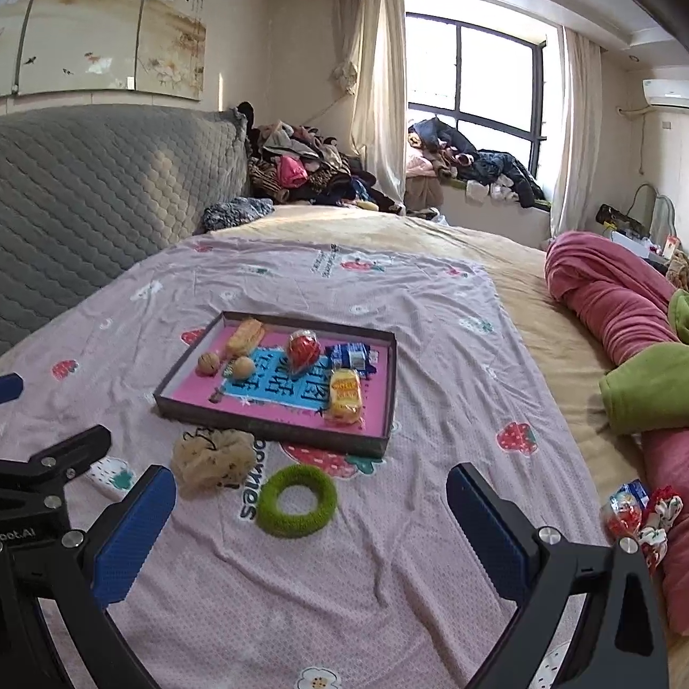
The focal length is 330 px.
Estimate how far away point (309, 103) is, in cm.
201.2
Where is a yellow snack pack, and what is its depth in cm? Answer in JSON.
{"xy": [344, 390], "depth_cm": 41.5}
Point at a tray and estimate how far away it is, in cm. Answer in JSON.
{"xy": [273, 407], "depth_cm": 42.6}
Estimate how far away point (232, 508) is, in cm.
30.5
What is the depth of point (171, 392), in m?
0.431
